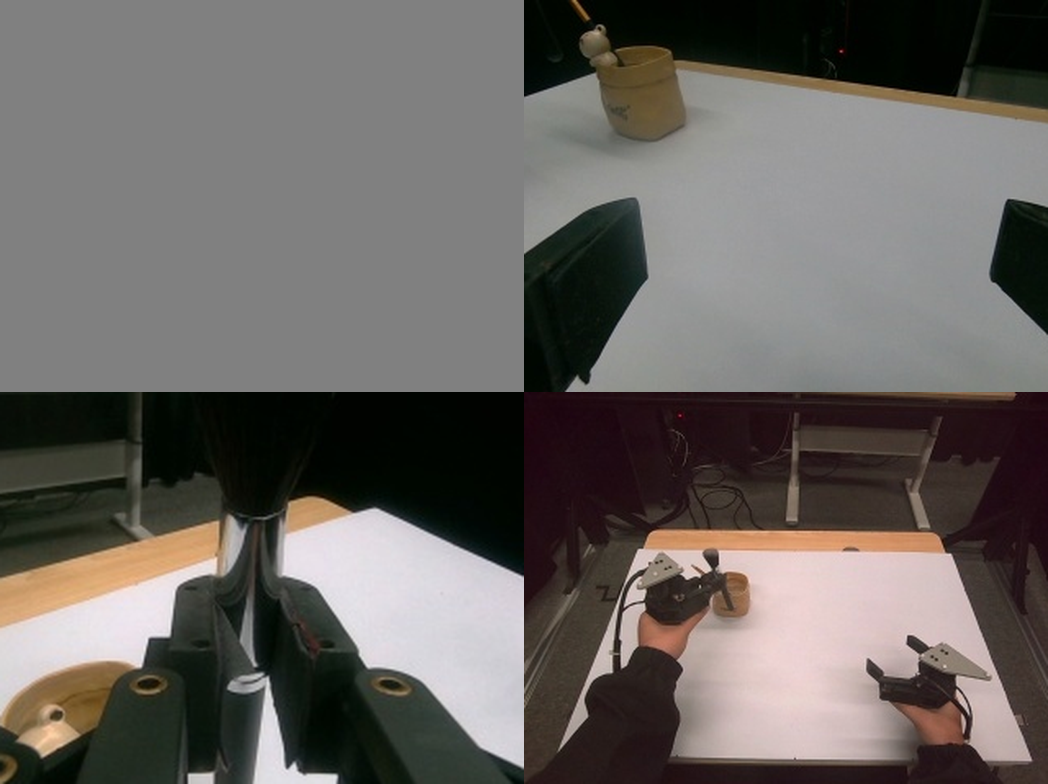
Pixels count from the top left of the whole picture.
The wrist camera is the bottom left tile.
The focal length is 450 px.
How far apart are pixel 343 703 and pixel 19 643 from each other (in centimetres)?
31.5

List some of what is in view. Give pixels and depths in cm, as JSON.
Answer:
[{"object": "cup", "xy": [70, 697], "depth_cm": 21.8}, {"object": "brush", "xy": [247, 540], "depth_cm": 8.7}]

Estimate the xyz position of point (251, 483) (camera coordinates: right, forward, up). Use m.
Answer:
(-0.002, 0.079, 0.018)

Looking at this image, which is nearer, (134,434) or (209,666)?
(209,666)

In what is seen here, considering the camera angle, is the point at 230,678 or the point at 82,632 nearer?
the point at 230,678

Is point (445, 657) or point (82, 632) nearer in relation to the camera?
point (82, 632)

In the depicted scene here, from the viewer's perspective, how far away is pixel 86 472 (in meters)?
1.653

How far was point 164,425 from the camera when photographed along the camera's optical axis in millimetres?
2077

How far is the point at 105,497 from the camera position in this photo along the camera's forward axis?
217.7 centimetres

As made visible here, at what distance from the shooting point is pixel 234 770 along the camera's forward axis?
3.85 inches

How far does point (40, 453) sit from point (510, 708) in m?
1.573

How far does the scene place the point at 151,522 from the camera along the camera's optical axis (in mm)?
2057

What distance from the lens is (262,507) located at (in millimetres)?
83

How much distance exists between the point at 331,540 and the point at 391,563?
73 mm

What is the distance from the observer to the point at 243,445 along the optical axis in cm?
7.3

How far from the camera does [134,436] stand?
165.4cm

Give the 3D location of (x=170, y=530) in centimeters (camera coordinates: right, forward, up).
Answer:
(-42.0, 202.2, 26.1)

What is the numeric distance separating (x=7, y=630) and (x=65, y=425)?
1414 mm
